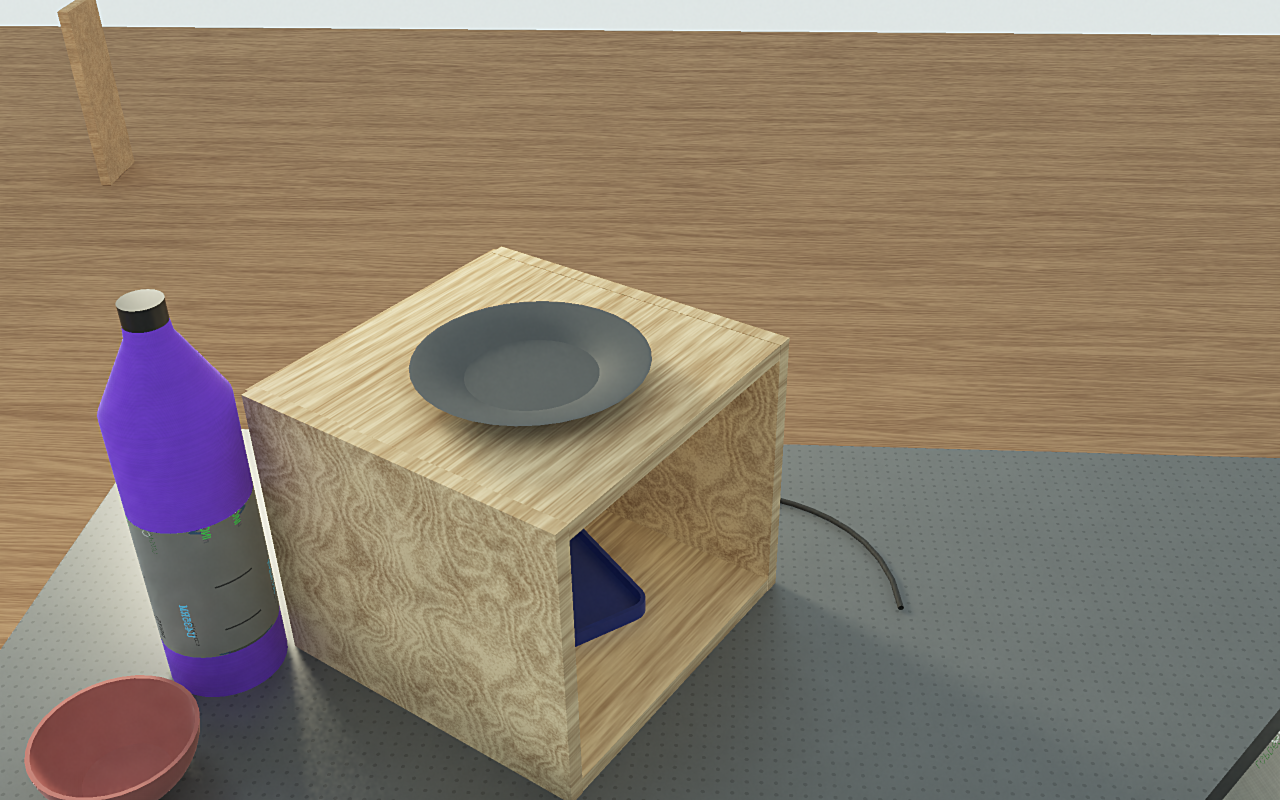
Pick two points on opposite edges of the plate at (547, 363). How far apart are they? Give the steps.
Real span ≈ 16.4 cm
Opposite edges: (410, 363), (650, 363)
Span in the image = 650 - 410 = 240 px
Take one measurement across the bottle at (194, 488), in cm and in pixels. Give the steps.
Real span ≈ 8.5 cm
Opposite edges: (124, 509), (250, 473)
Span in the image = √((250 - 124)² + (509 - 473)²) = 131 px
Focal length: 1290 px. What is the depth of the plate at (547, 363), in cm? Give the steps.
Depth = focal length × real span / span in the image = 1290 × 16.4 / 240 = 88.1 cm
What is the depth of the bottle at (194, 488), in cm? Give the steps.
Depth = focal length × real span / span in the image = 1290 × 8.5 / 131 = 83.7 cm
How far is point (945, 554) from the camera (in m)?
1.088
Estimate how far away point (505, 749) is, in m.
0.891
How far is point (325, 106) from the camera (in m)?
4.571
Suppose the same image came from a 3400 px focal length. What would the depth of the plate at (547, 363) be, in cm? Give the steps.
Depth = focal length × real span / span in the image = 3400 × 16.4 / 240 = 232.3 cm
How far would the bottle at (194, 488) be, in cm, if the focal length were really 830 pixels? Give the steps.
Depth = focal length × real span / span in the image = 830 × 8.5 / 131 = 53.9 cm
